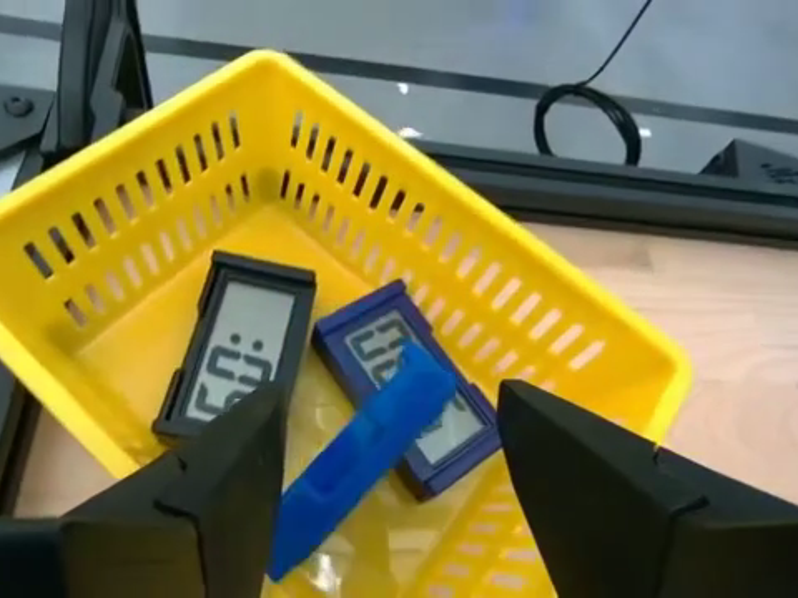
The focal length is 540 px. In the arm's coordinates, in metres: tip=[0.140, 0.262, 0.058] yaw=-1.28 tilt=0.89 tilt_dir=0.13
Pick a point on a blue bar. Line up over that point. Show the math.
Blue bar: at (361, 457)
Spot straight below the gripper: (369, 425)
Gap right in the picture ≈ -0.001 m
Gap up in the picture ≈ -0.007 m
Picture right, in the arm's axes = (cos(yaw), sin(yaw)) = (cos(-1.28), sin(-1.28)) = (0.287, -0.958)
Picture up, in the arm's axes = (-sin(yaw), cos(yaw)) = (0.958, 0.287)
Move = gap right × picture right + gap up × picture up = -0.001 × (0.287, -0.958) + (-0.007) × (0.958, 0.287) = (-0.007, -0.001) m
Target = tip + move = (0.140, 0.262) + (-0.007, -0.001) = (0.133, 0.261) m
Distance to move = √((-0.007)² + (-0.001)²) = 0.007 m
Lined up already (within 0.02 m)? 0.007 < 0.02, so yes
